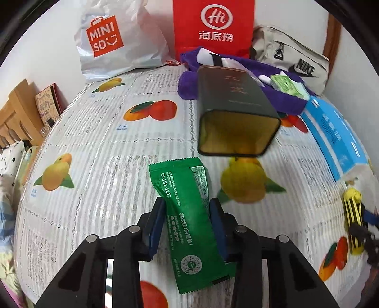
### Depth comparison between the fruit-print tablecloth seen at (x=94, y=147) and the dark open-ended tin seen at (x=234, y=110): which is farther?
The fruit-print tablecloth, by depth.

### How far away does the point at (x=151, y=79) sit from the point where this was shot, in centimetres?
27.8 cm from the camera.

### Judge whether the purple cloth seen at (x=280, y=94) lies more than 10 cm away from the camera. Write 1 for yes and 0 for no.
1

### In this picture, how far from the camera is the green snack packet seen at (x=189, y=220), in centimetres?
It's 11.2 cm away.

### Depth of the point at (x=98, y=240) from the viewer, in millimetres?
64 mm or so.

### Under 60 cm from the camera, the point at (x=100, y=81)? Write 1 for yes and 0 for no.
1

